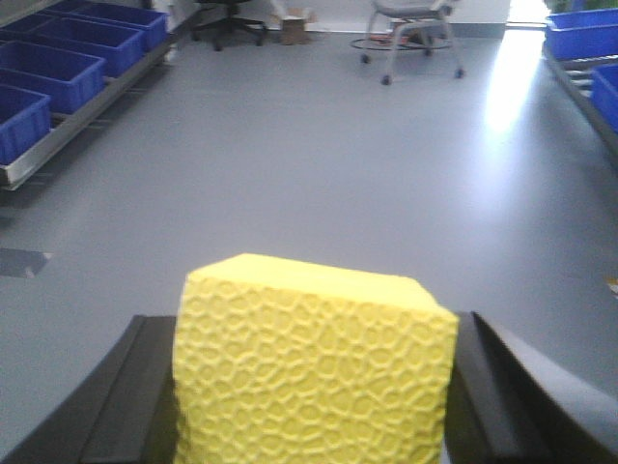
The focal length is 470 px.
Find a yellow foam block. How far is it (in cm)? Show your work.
Location: (314, 359)
Edges: (172, 359), (453, 359)
Size in pixels = 453 − 172 = 281 px
True size ≈ 5.6 cm
Distance = focal length × true size / size in pixels = 470 × 5.6 / 281 = 9.4 cm
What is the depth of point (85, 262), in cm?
171.9
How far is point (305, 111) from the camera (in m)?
2.72
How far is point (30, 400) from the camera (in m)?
1.27
